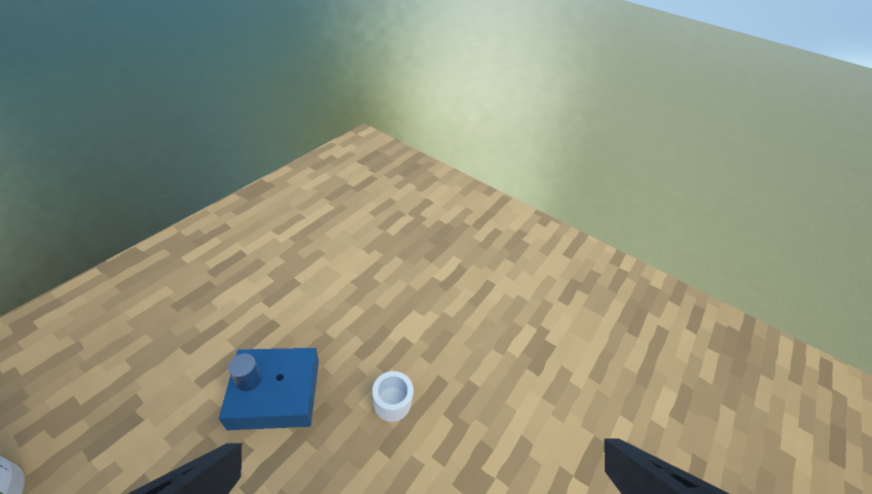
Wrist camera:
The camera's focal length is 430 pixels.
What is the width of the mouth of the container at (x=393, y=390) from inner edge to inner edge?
1.0 inches
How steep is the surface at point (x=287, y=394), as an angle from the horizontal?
0 deg
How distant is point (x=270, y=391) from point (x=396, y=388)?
4.1 inches
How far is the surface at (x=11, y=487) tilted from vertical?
1 deg
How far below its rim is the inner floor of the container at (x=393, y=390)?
0.8 inches
